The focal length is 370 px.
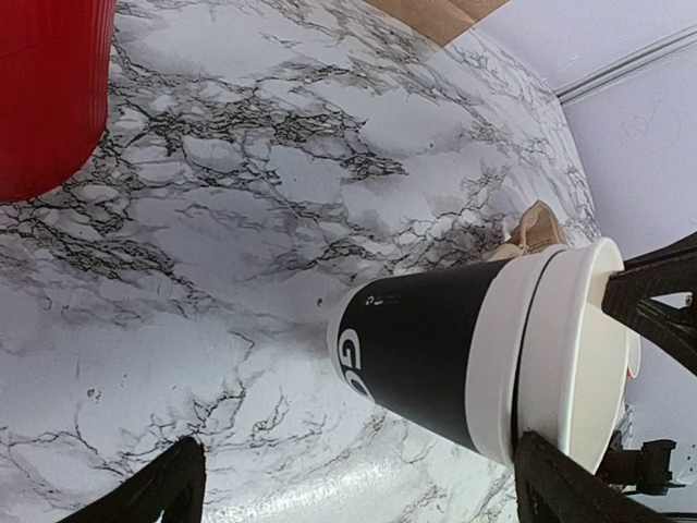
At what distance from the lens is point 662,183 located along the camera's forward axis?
56.5 centimetres

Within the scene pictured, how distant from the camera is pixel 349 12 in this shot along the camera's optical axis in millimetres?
319

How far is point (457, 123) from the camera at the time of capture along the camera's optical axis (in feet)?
1.24

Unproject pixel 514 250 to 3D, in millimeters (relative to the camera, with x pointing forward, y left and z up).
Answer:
(296, -137, 16)

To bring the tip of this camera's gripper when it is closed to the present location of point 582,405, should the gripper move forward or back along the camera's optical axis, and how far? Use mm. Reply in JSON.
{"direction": "forward", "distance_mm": 28}

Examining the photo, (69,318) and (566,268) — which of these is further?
(69,318)

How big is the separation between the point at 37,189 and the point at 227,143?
0.12 metres

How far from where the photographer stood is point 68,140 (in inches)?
5.08

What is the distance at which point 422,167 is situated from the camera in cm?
32.1

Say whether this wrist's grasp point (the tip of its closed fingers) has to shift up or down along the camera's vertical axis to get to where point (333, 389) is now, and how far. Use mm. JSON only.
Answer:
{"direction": "down", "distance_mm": 23}

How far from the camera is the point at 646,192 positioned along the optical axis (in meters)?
0.60

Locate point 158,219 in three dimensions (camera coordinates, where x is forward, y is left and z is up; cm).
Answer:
(18.2, 10.9, 2.7)

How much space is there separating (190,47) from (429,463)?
1.168 feet

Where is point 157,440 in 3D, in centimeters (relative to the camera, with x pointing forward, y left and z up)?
(15.7, 10.2, -8.8)

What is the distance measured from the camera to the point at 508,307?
10.0cm

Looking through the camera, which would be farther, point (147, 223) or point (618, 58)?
point (618, 58)

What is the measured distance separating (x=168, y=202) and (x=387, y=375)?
0.490 ft

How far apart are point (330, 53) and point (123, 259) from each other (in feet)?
0.80

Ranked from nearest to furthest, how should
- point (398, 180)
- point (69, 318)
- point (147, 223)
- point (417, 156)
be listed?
point (69, 318) → point (147, 223) → point (398, 180) → point (417, 156)

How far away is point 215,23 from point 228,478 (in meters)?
0.31

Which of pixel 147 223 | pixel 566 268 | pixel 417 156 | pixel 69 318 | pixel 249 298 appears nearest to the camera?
pixel 566 268

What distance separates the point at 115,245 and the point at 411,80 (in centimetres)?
31.8

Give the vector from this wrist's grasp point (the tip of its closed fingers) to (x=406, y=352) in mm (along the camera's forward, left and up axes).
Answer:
(40, -18, 22)

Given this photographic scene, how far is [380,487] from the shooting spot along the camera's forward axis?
0.23 m

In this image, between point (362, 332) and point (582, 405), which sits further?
point (362, 332)

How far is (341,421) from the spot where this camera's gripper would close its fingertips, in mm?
135

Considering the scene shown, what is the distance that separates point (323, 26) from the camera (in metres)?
0.29
